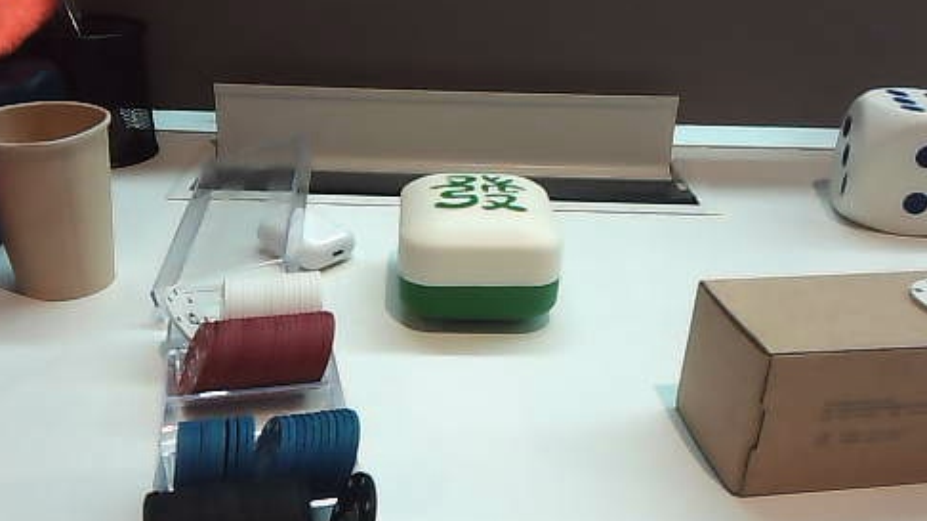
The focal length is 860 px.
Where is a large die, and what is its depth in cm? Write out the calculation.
Pixel: (914, 147)
Opposite edges: (904, 234), (922, 90)
Size in pixels = √((922 - 904)² + (234 - 90)²) = 145 px
True size ≈ 10.0 cm
Distance = focal length × true size / size in pixels = 860 × 10.0 / 145 = 59.3 cm
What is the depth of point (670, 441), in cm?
38.5
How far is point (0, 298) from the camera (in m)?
0.486
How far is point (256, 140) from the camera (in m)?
0.711
